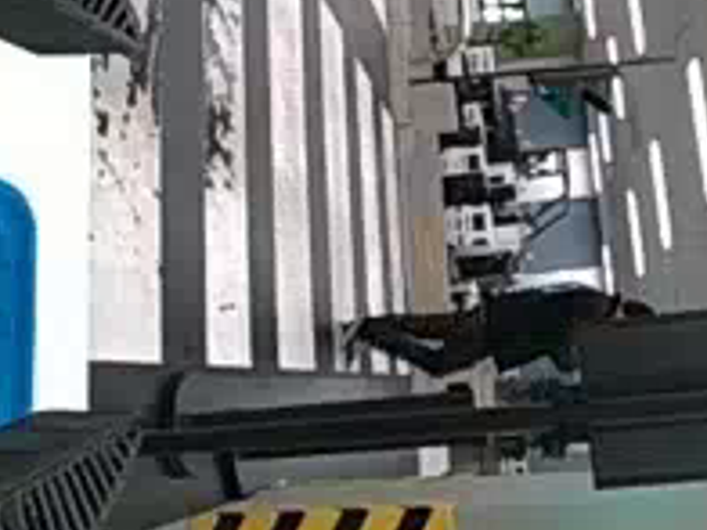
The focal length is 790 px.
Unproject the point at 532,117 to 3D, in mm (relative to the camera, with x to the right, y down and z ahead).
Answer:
(1550, -1280, 6626)

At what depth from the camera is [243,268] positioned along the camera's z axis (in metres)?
2.973

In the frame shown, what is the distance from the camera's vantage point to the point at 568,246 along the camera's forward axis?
650.5 centimetres

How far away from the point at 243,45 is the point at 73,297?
109.60 inches

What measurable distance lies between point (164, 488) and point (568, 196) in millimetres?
5131

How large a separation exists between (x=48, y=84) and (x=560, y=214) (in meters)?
6.296

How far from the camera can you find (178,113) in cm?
257.5

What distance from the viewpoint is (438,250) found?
6178 millimetres

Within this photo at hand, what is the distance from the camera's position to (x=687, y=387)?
1.537 metres

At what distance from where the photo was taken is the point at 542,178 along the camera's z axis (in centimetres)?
658.2

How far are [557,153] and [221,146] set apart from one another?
4344 mm

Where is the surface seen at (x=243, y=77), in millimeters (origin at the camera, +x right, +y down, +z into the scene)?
(-434, -755, 3150)

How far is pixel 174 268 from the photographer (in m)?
2.453

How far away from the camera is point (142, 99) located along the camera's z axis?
7.707ft

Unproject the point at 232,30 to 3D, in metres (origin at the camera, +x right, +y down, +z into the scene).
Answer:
(-0.469, -0.925, 3.081)

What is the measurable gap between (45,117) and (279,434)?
4.289 ft

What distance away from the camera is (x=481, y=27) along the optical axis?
22.197 feet
